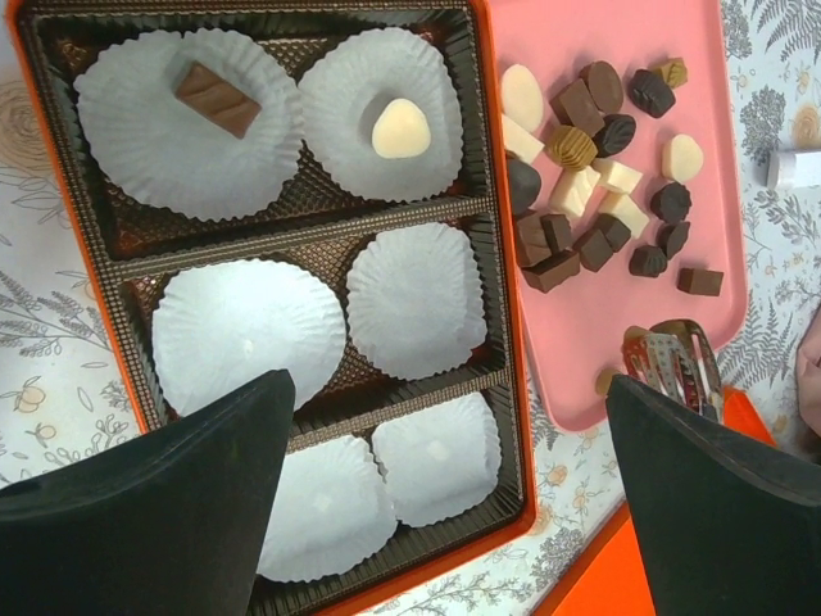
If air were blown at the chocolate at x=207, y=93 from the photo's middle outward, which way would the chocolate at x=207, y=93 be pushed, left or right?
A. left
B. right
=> A
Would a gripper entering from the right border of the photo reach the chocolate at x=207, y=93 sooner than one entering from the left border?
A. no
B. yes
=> A
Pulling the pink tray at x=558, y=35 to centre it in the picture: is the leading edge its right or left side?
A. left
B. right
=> A
